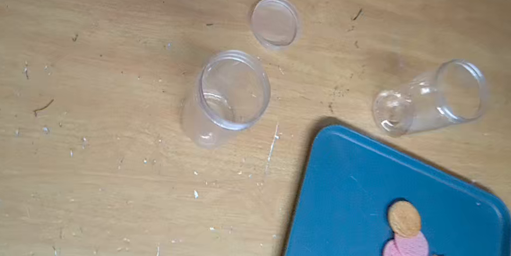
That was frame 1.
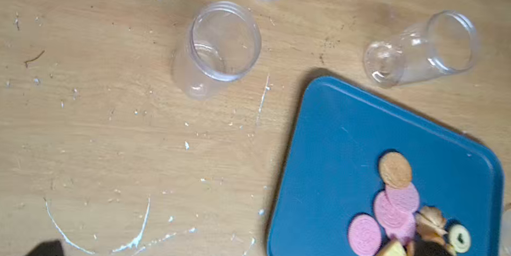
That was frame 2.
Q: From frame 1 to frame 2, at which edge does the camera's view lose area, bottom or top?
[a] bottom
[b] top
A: b
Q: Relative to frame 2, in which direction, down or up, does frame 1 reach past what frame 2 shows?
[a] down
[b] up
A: b
